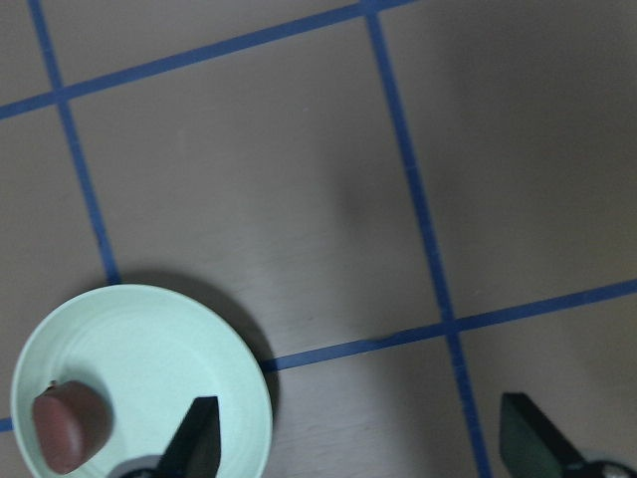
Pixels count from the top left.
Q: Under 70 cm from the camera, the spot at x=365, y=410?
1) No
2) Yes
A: 2
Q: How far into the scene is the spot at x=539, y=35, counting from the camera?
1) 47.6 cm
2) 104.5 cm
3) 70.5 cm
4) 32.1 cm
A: 4
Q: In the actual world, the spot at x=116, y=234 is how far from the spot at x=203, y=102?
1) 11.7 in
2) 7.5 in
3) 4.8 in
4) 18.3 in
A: 3
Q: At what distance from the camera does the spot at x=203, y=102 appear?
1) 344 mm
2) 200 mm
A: 1
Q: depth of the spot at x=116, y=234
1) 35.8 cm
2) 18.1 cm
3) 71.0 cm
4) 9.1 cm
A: 1
